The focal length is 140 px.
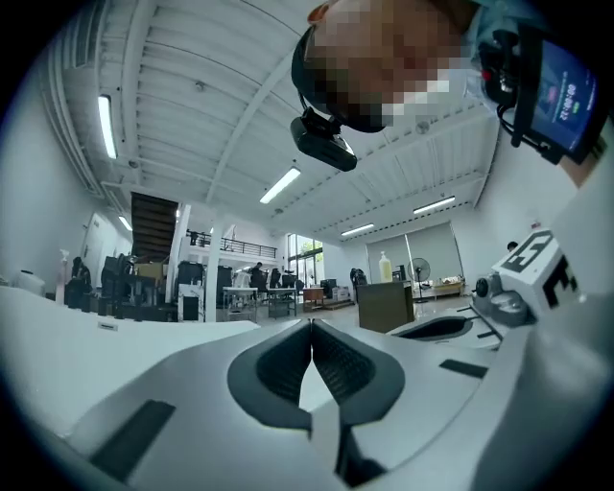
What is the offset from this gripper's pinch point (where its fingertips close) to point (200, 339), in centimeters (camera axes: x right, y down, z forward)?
(-44.4, 32.2, 33.2)

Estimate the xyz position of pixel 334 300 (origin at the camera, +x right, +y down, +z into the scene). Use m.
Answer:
(0.952, 2.078, 5.337)

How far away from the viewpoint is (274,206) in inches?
146.83

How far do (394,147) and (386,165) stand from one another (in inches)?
21.03

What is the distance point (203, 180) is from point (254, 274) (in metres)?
2.62

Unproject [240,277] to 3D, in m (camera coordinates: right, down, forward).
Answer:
(-1.697, 0.760, 3.319)

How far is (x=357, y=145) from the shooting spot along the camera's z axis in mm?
2012

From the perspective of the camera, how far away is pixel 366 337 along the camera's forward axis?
3.22 inches

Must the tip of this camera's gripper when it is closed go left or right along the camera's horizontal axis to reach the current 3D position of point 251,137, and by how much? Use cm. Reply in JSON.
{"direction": "left", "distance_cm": 88.3}

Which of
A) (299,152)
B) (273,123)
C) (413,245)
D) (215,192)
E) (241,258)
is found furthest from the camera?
(241,258)

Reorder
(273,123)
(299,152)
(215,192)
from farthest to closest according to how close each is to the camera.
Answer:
1. (215,192)
2. (299,152)
3. (273,123)

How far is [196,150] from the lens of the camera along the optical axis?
179.9cm

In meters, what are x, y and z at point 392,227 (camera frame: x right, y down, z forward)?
(3.164, -0.724, 5.049)

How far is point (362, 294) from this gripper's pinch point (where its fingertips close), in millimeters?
1465

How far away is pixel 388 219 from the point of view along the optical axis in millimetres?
4553

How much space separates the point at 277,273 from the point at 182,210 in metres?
3.23

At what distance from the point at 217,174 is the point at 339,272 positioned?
546.9 centimetres

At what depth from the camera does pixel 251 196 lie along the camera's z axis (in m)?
3.16

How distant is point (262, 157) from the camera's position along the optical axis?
7.247 ft

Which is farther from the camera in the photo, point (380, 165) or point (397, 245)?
point (397, 245)

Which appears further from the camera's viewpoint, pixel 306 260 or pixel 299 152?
pixel 306 260

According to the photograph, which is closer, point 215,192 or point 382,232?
point 215,192

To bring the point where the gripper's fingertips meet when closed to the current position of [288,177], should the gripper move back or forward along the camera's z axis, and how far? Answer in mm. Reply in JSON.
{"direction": "forward", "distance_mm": 2203}

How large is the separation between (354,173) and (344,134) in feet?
2.36

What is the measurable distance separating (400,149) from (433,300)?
449.4 centimetres

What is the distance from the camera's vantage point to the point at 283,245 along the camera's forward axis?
627.1 cm

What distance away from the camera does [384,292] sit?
48.64 inches
